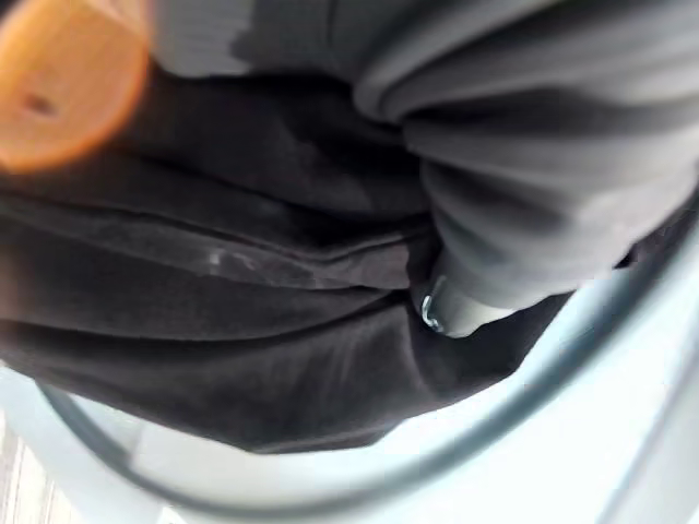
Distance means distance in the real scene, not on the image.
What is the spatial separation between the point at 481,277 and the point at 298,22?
51 mm

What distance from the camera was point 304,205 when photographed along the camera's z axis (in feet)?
0.274

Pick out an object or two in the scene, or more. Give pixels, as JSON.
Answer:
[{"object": "dark folds", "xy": [220, 329]}]

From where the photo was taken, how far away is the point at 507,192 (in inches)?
2.07

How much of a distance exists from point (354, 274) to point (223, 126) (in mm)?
46

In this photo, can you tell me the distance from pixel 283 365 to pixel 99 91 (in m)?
0.084

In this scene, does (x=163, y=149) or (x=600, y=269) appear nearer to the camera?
(x=600, y=269)

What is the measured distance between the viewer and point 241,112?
3.08 inches

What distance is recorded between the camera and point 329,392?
0.105m

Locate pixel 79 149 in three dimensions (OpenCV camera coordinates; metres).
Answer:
(-0.069, -0.033, 0.085)

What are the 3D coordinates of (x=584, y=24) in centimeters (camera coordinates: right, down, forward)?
(2.4, -2.8, 3.6)

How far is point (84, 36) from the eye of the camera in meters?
0.076

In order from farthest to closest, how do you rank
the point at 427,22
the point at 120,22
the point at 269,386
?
the point at 269,386
the point at 120,22
the point at 427,22

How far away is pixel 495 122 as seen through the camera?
0.162 feet

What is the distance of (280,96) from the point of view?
75mm

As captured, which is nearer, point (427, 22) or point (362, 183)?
point (427, 22)

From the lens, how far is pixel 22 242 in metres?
0.082

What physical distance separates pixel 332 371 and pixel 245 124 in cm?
7.1
